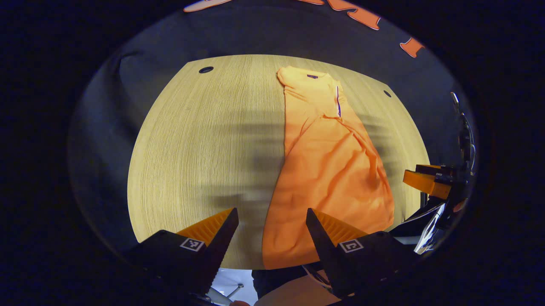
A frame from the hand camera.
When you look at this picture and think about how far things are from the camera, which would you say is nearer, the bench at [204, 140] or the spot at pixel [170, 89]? the bench at [204, 140]
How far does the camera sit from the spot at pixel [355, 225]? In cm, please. 21 cm
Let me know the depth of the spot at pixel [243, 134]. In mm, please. 276 mm
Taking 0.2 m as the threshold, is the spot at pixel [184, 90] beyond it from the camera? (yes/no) yes
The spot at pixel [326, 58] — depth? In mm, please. 437 mm
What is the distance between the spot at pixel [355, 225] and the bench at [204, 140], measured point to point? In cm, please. 38 cm
